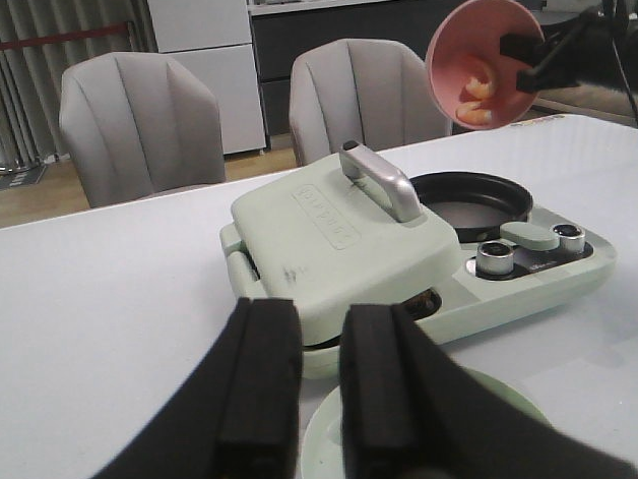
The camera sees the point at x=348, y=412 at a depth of 9.2cm.
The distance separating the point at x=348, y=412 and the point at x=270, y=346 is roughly 1.8cm.
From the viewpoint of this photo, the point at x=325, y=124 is 141.7cm away.
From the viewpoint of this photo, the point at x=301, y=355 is 9.9cm away.
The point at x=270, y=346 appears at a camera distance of 9.4cm.
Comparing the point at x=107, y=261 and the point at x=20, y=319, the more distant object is the point at x=107, y=261.
